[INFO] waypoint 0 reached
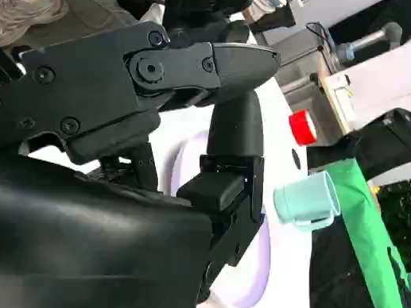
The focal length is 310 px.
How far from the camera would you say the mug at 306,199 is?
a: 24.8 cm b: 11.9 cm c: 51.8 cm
c
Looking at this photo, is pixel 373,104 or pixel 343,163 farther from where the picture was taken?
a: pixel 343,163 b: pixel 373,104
b
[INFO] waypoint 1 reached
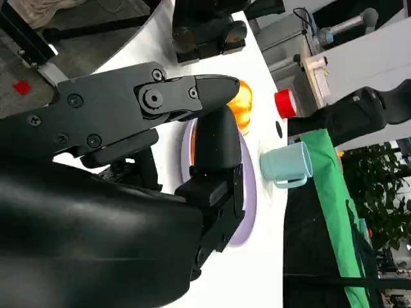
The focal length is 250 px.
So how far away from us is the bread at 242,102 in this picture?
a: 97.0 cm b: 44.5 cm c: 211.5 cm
b
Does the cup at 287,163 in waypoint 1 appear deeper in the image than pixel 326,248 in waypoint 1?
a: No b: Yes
a
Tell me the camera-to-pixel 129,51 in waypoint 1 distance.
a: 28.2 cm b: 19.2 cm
a
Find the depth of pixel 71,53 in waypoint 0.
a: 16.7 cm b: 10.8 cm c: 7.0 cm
c
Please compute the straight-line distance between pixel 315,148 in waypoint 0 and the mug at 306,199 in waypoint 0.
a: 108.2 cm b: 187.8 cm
a
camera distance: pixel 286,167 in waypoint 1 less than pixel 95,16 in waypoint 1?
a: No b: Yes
b
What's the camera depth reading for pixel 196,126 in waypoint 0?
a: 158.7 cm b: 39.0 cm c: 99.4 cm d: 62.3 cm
b
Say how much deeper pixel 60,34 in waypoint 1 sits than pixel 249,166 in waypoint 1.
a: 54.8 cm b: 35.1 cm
a
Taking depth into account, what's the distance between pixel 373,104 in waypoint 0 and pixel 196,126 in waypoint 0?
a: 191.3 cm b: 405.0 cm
a
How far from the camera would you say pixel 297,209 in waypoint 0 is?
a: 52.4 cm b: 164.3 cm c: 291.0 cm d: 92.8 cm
a
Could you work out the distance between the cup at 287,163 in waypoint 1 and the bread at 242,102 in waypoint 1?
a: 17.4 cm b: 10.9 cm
a
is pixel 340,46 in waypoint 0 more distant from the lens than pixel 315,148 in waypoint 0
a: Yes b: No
a
